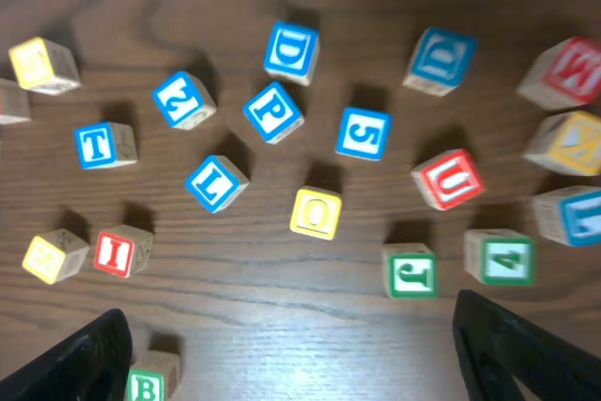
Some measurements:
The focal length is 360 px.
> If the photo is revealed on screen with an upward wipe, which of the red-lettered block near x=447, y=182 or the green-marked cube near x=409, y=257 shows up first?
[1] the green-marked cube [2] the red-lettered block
1
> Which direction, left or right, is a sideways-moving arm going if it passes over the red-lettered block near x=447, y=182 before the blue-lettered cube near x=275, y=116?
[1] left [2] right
1
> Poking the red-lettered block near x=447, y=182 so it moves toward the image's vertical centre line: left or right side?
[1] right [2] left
1
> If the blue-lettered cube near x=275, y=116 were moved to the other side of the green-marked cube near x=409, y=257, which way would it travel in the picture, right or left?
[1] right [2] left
1
